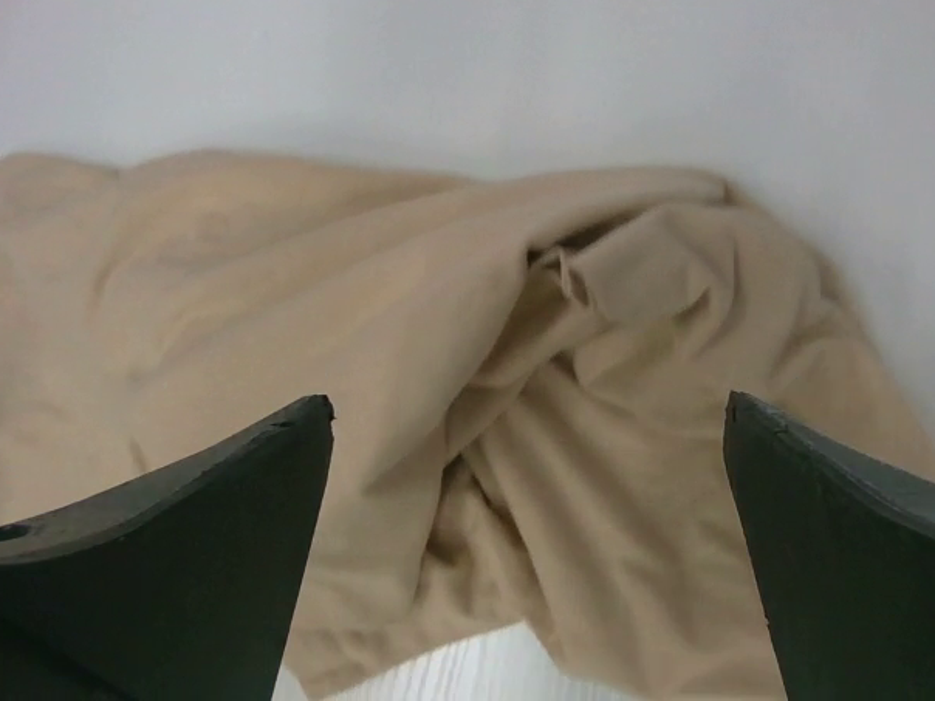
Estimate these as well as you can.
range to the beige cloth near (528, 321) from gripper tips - 4 inches
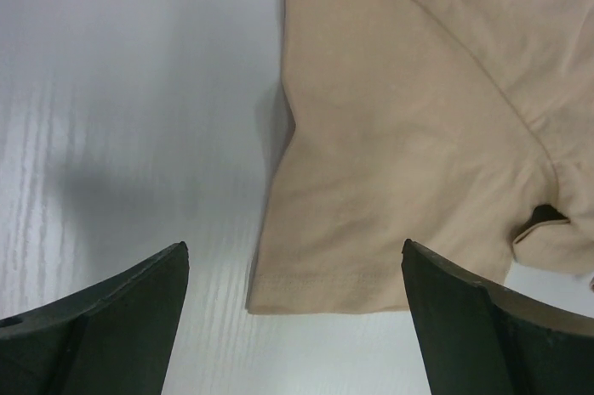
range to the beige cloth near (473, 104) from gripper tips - 6 inches
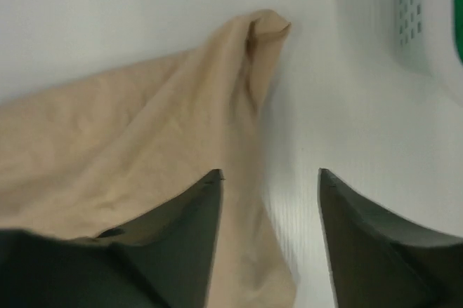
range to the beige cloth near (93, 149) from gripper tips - 6 inches
